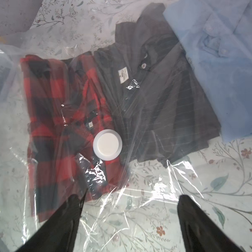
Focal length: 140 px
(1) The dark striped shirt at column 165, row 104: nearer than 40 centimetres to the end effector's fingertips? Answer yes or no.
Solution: yes
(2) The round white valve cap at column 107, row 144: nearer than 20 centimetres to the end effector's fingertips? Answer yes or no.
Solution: yes
